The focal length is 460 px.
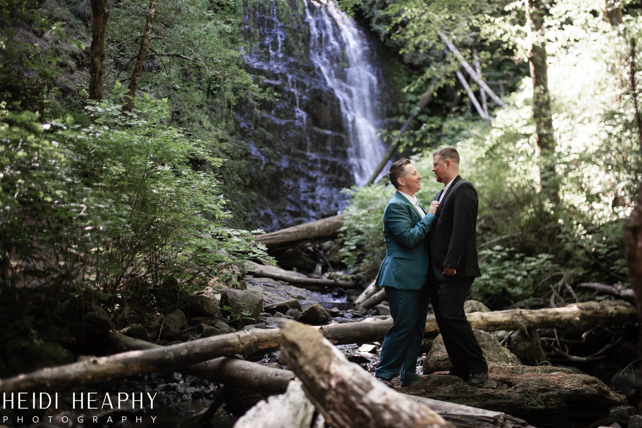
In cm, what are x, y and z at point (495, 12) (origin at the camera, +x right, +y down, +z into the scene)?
(490, -566, 1288)

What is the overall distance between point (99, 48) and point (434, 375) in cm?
535

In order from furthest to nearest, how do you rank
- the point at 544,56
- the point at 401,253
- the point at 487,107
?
the point at 487,107, the point at 544,56, the point at 401,253

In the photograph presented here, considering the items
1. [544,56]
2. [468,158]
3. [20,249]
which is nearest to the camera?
[20,249]

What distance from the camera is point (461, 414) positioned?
125 inches

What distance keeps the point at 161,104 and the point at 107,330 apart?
7.62 feet

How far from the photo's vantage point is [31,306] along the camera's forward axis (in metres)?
3.59

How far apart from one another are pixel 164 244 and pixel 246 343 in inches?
61.1

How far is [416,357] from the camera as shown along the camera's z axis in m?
4.50

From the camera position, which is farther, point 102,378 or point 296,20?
point 296,20

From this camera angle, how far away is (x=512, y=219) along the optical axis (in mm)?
9742

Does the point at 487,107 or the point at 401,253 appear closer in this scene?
the point at 401,253

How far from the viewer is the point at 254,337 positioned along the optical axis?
13.0 feet

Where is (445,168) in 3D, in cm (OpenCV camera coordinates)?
(124, -45, 457)

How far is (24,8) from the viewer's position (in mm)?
4707

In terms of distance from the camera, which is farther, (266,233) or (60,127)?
(266,233)

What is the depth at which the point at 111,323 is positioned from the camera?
408cm

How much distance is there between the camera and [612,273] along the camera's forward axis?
782 centimetres

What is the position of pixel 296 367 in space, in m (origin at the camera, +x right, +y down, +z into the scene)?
(-0.15, 0.94, 2.81)

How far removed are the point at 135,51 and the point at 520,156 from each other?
25.7 feet

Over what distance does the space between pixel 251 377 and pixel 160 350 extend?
712mm

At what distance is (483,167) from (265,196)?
223 inches

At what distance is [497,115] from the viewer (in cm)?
1208
